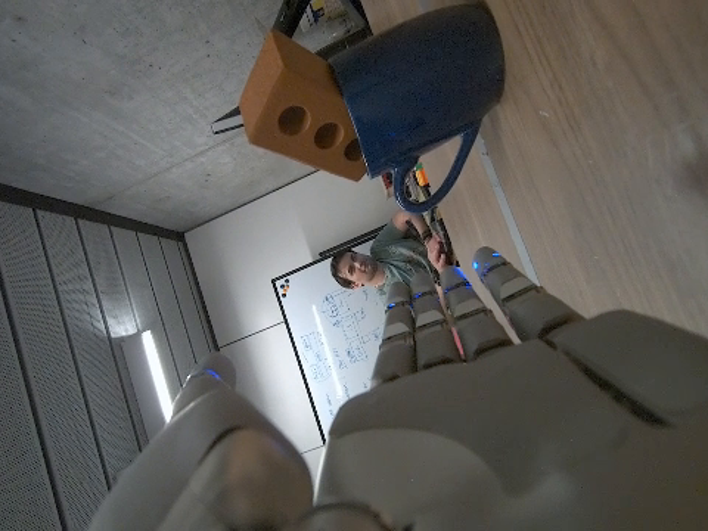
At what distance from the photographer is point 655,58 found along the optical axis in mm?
121

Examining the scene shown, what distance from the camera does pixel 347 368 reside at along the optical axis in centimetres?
215.9

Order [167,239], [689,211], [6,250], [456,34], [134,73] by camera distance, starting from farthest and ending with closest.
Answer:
[167,239], [6,250], [134,73], [456,34], [689,211]

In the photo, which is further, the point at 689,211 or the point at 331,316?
the point at 331,316

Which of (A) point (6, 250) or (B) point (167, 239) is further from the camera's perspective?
(B) point (167, 239)

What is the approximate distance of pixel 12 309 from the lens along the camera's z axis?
1.39m

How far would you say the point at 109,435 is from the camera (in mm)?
1582

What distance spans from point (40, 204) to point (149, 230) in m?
0.76

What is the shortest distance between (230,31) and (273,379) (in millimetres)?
2173

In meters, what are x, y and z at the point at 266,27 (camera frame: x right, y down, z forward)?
(-0.336, -0.830, 1.281)

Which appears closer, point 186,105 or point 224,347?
point 186,105

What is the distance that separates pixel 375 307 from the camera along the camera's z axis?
7.001ft

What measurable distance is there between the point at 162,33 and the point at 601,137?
1.43 metres

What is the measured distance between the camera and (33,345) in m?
1.41

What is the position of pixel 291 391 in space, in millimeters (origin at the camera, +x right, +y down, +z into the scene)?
(-511, 944, 2598)

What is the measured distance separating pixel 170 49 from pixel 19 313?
1.23 meters

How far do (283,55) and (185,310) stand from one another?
8.765ft

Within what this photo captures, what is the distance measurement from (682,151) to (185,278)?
9.634 ft

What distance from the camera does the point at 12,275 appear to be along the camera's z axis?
1.44 metres

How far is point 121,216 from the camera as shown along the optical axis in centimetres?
220.0

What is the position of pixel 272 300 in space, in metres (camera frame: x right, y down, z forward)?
(-0.678, 0.268, 2.673)

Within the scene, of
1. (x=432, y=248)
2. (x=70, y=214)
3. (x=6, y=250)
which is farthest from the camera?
(x=70, y=214)

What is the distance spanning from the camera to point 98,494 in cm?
143.1
